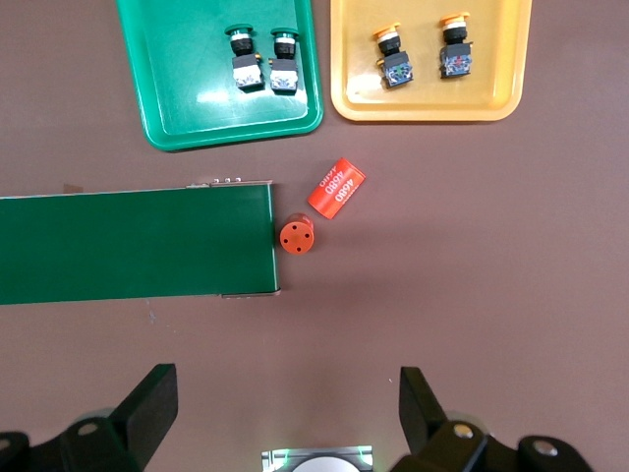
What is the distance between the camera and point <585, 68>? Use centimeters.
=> 54.1 centimeters.
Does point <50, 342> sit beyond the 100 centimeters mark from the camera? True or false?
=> False.
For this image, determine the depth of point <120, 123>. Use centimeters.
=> 54.8 centimeters.
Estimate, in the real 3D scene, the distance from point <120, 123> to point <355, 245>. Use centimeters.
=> 39.1 centimeters.
